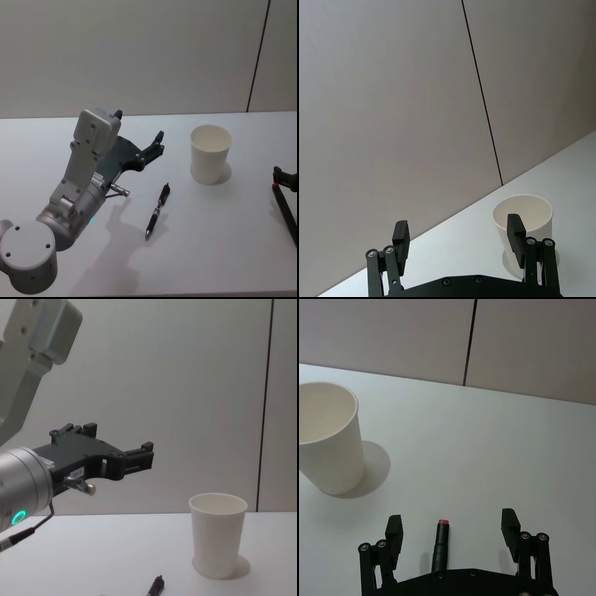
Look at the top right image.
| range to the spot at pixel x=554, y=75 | 0.646 metres |
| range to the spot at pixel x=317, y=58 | 0.389 metres |
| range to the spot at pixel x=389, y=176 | 0.493 metres |
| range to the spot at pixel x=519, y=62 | 0.585 metres |
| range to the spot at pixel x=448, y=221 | 0.562 metres |
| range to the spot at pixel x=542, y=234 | 0.342 metres |
